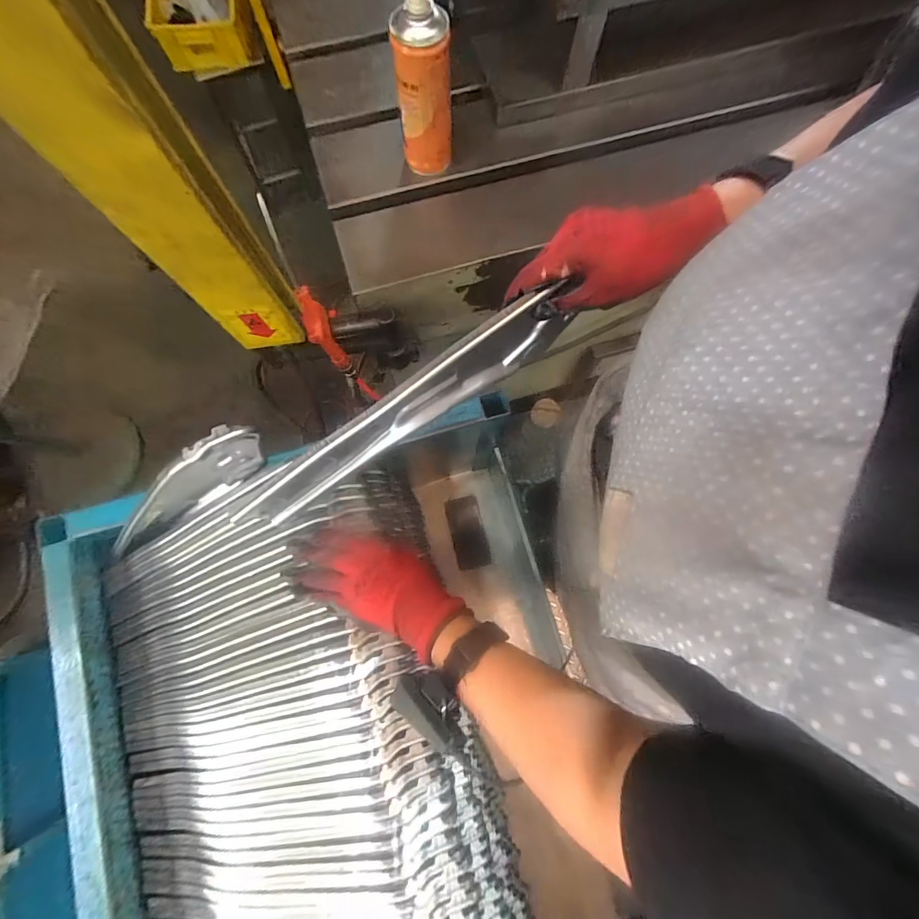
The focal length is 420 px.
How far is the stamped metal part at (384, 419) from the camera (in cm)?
40.2
